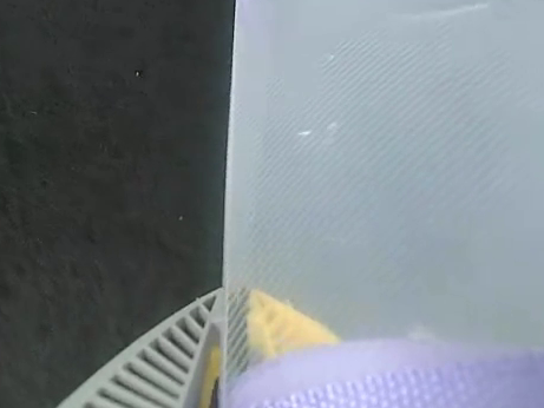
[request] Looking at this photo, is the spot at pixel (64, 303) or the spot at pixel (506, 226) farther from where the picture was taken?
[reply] spot at pixel (64, 303)
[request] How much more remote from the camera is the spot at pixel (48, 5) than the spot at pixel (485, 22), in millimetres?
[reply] 53
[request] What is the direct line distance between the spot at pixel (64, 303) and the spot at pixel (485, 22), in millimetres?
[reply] 223
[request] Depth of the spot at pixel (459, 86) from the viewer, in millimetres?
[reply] 191
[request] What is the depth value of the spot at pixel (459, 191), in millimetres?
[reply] 184
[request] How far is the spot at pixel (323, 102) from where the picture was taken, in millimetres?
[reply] 196
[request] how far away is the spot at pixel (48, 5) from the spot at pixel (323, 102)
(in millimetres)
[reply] 138
